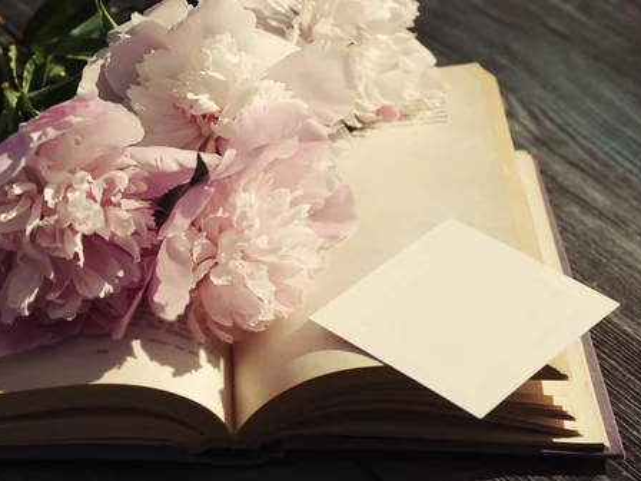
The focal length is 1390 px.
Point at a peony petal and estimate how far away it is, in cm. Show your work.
Position in the image: (321, 79)
Opposite edges: (285, 57), (354, 102)
Size in pixels = √((354 − 285)² + (102 − 57)²) = 82 px
Physical size ≈ 3.1 cm
Depth = focal length × physical size ÷ size in pixels = 1390 × 3.1 ÷ 82 = 52.5 cm
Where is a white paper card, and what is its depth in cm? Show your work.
Position in the image: (464, 315)
Opposite edges: (318, 312), (613, 309)
Size in pixels = √((613 − 318)² + (312 − 309)²) = 295 px
Physical size ≈ 11.1 cm
Depth = focal length × physical size ÷ size in pixels = 1390 × 11.1 ÷ 295 = 52.3 cm
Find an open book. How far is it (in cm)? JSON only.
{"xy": [259, 368], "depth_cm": 52.1}
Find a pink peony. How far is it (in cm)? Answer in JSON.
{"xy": [52, 229], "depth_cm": 48.5}
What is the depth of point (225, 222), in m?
0.503
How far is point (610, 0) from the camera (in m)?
0.766
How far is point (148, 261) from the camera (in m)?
0.503
